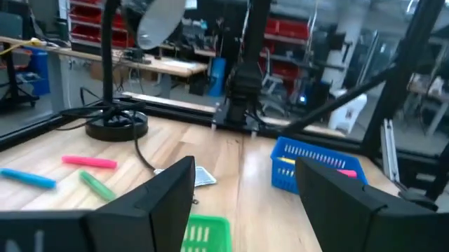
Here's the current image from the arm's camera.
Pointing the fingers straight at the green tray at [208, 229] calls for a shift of 0.029 meters left and 0.116 meters down.
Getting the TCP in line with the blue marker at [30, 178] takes 0.276 meters left and 0.113 meters down.
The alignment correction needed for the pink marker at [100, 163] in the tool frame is 0.215 meters left and 0.124 meters down.
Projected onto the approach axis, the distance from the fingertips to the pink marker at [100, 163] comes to 0.227 meters.
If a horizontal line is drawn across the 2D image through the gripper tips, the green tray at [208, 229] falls below it.
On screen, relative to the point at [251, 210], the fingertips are higher.
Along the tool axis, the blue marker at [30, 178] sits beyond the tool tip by 0.165 meters.
